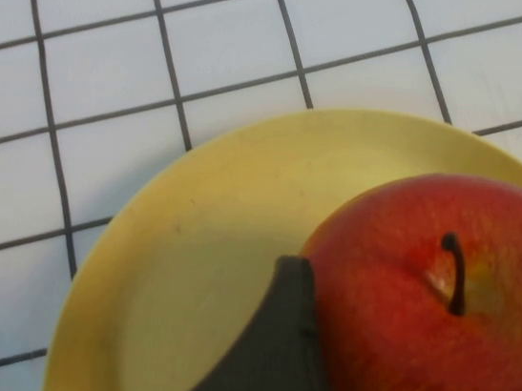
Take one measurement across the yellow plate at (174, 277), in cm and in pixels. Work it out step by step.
Actual span ~ 15.7 cm
Opposite edges: (55, 335), (476, 137)
Span in pixels = sqrt((476 - 55)**2 + (335 - 137)**2) = 465 px
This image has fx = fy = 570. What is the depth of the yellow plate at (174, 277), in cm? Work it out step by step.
Distance = focal length * actual span / span in pixels = 570 * 15.7 / 465 = 19.2 cm
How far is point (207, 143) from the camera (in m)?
0.21
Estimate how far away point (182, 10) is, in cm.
24.6
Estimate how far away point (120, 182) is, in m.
0.23
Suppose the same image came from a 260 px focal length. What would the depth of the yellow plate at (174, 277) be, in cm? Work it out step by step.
Distance = focal length * actual span / span in pixels = 260 * 15.7 / 465 = 8.8 cm
